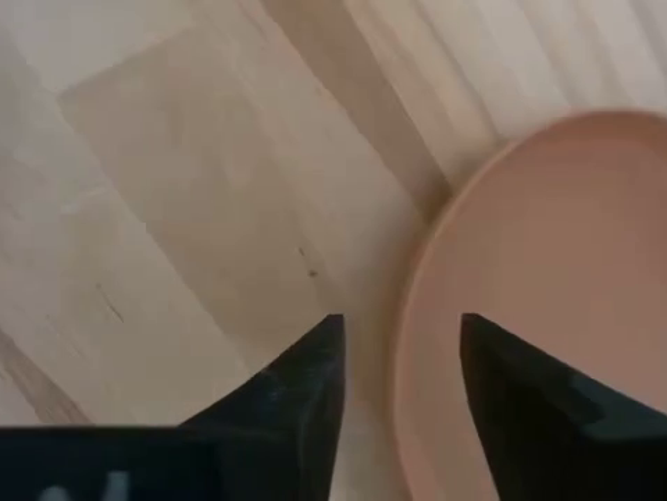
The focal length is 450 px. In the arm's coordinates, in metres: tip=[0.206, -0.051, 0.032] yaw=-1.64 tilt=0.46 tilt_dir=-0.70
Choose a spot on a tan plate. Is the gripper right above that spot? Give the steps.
Tan plate: pixel (591, 279)
Going straight down, the gripper lands at: (357, 308)
Offset right in the picture ≈ 0.102 m
Offset up in the picture ≈ 0.008 m
Picture right, in the arm's axes = (cos(yaw), sin(yaw)) = (cos(-1.64), sin(-1.64)) = (-0.069, -0.998)
Picture up, in the arm's axes = (-sin(yaw), cos(yaw)) = (0.998, -0.069)
Move = offset right × picture right + offset up × picture up = 0.102 × (-0.069, -0.998) + 0.008 × (0.998, -0.069) = (0.001, -0.102) m
New position = tip + move = (0.206, -0.051) + (0.001, -0.102) = (0.207, -0.153) m
Distance to move = √(0.001² + (-0.102)²) = 0.102 m
Lined up (within 0.02 m)? 0.102 ≥ 0.02, so no
